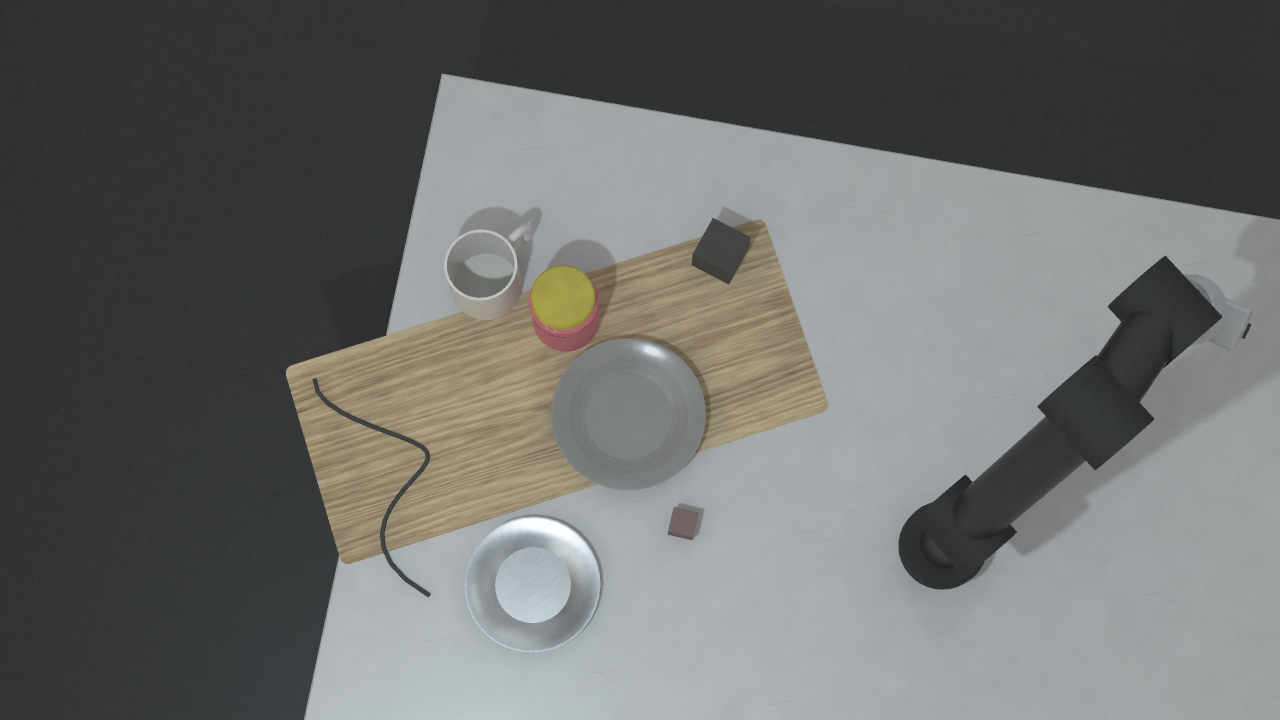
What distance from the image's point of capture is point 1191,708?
2.31 meters

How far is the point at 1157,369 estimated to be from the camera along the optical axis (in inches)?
76.76

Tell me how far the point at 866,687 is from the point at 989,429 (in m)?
0.32

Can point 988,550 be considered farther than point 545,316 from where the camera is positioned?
No

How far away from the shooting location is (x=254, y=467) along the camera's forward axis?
9.800 ft

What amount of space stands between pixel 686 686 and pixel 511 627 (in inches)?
8.01

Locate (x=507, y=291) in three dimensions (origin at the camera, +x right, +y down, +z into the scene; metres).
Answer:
(-0.146, -0.076, 2.314)

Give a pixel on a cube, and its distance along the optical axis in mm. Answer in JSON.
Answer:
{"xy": [720, 251], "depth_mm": 2362}

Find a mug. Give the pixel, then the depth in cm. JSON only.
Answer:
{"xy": [486, 271], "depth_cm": 240.3}

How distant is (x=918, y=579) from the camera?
2.31 metres

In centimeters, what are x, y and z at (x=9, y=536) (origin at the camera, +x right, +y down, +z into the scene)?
(-89.1, 24.9, 296.6)

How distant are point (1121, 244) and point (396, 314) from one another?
83.7 centimetres

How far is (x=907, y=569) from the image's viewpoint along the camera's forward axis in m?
2.32

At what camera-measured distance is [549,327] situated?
2.29 metres

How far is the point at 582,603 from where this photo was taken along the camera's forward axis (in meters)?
2.32

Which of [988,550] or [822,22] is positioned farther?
[822,22]

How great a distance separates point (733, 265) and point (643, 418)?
0.20 metres

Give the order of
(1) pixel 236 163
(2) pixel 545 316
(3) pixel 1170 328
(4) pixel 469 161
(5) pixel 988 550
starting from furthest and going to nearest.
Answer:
(1) pixel 236 163 > (4) pixel 469 161 > (2) pixel 545 316 > (5) pixel 988 550 > (3) pixel 1170 328

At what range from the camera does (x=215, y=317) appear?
9.950 ft
